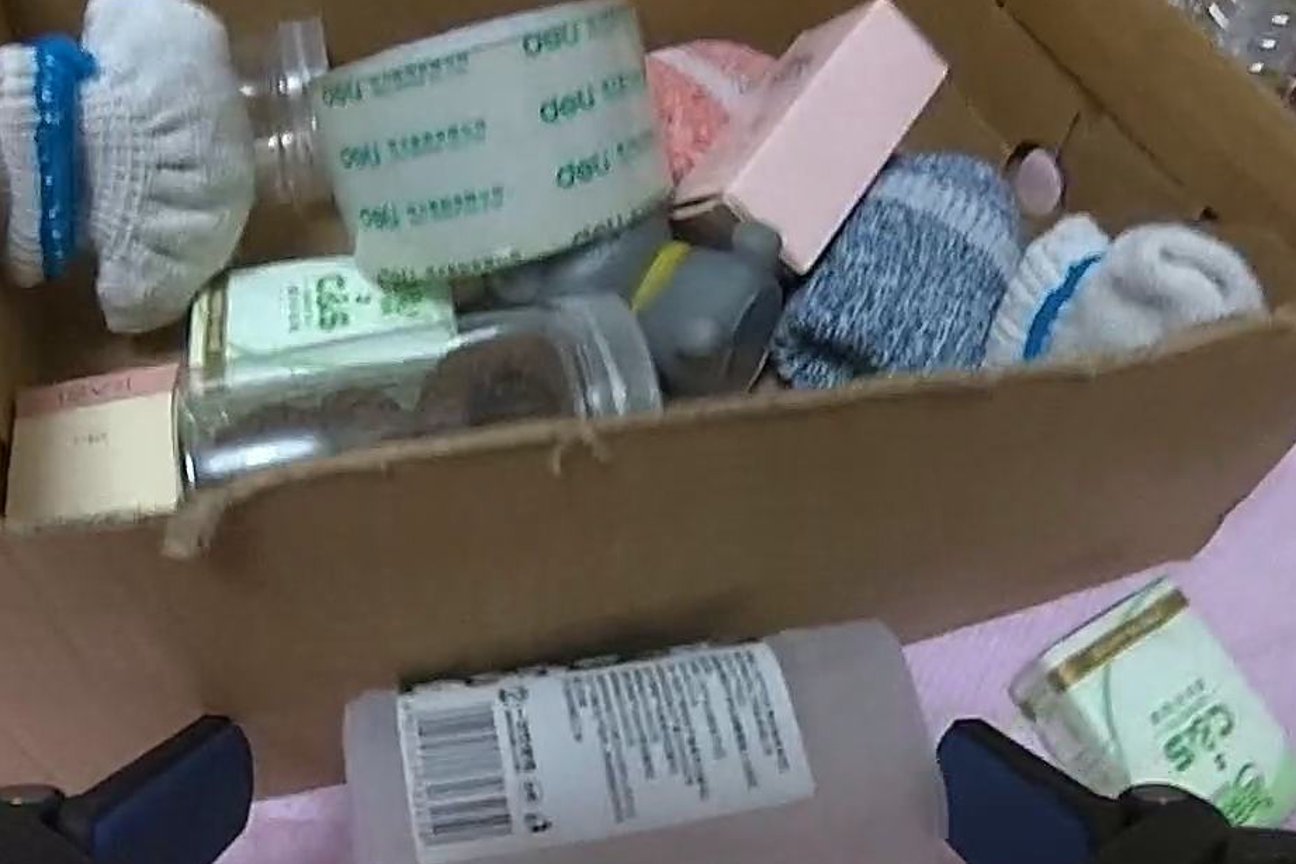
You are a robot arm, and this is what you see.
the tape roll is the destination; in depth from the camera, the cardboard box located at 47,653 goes farther
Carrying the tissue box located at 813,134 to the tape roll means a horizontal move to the left in the frame.
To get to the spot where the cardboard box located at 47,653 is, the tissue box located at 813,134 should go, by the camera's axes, 12 cm to the left, 11 cm down and 12 cm back.
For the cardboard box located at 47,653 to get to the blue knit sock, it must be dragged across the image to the right.
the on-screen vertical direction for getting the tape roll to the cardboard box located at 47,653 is down
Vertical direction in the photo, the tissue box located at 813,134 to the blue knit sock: down.
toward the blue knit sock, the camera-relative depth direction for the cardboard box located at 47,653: farther
